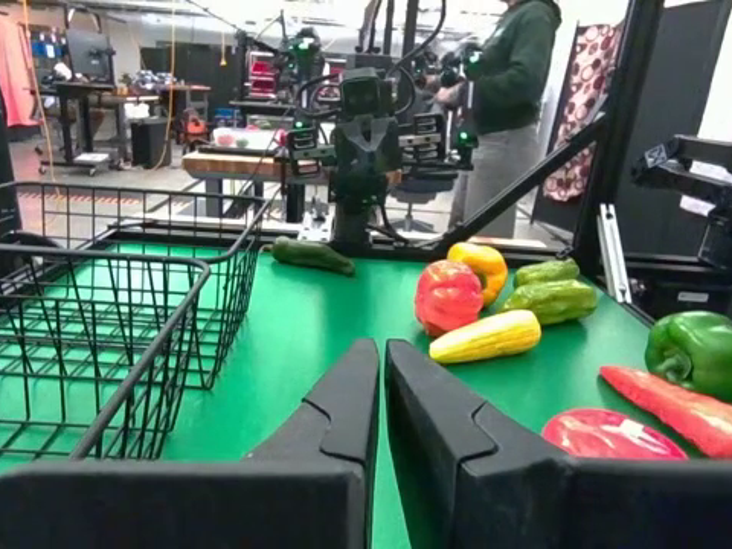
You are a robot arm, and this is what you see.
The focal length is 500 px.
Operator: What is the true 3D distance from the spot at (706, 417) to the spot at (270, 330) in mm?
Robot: The vector from the spot at (706, 417) to the spot at (270, 330) has a length of 381 millimetres.
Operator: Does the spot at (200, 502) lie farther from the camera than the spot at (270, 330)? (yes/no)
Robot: No.
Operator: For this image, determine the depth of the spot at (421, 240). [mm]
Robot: The camera is separated from the spot at (421, 240) by 792 millimetres.
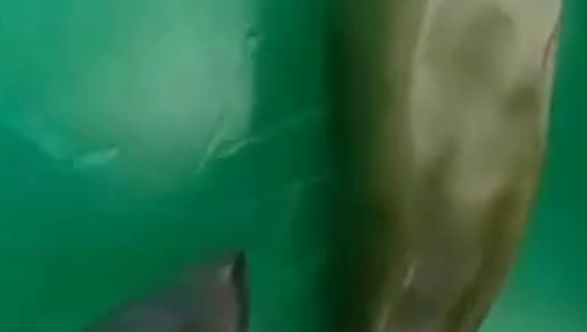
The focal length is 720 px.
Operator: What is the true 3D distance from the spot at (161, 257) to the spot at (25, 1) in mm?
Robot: The vector from the spot at (161, 257) to the spot at (25, 1) has a length of 44 millimetres.
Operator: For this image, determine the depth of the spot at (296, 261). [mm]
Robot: The camera is separated from the spot at (296, 261) by 129 millimetres.
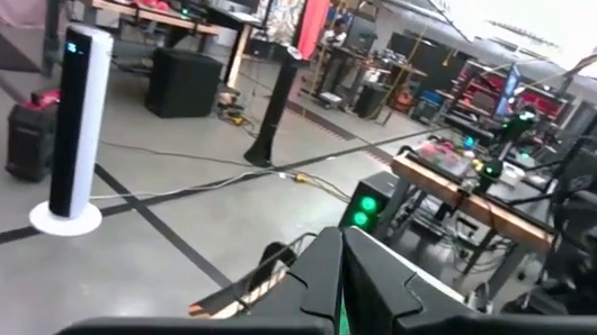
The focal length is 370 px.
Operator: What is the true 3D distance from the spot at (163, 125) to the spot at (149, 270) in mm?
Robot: The vector from the spot at (163, 125) to the spot at (149, 270) has a length of 1867 millimetres.
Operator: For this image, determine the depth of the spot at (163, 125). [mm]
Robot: The camera is separated from the spot at (163, 125) by 3302 millimetres.
